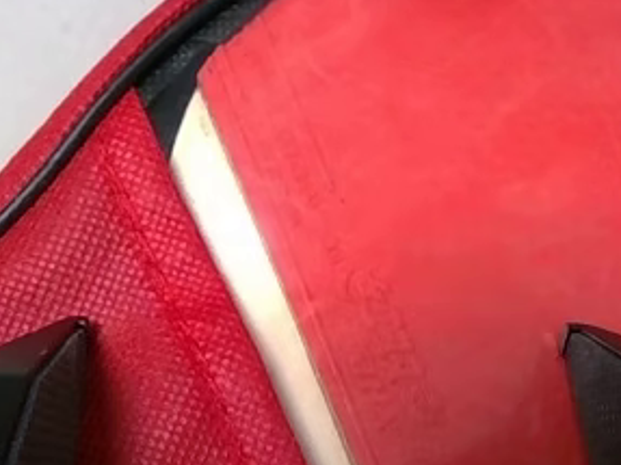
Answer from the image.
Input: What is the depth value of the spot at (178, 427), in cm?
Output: Roughly 13.3 centimeters
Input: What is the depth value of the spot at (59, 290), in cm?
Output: Roughly 13.8 centimeters
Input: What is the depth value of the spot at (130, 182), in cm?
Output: Roughly 14.2 centimeters
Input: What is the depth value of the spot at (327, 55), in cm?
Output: Roughly 15.7 centimeters
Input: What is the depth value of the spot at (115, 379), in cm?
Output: Roughly 13.4 centimeters
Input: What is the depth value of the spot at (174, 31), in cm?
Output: Roughly 15.4 centimeters
